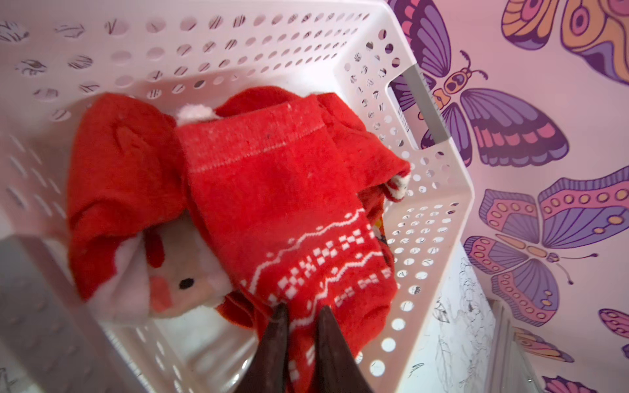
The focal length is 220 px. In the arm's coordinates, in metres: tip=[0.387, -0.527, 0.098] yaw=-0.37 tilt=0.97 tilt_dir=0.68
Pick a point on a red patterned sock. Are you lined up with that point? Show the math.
Red patterned sock: pixel (272, 204)
Spot straight below the gripper: (304, 317)
Error right in the image ≈ -0.020 m
Error up in the image ≈ 0.044 m
Image right, in the arm's axes = (cos(yaw), sin(yaw)) = (cos(-0.37), sin(-0.37)) = (0.932, -0.362)
Image up, in the arm's axes = (-sin(yaw), cos(yaw)) = (0.362, 0.932)
Move = error right * image right + error up * image up = -0.020 * (0.932, -0.362) + 0.044 * (0.362, 0.932) = (-0.003, 0.048) m
New position = tip + move = (0.387, -0.527) + (-0.003, 0.048) = (0.384, -0.479) m
Distance to move = sqrt((-0.003)^2 + 0.048^2) = 0.048 m
Lined up (within 0.02 m)? 0.048 >= 0.02, so no
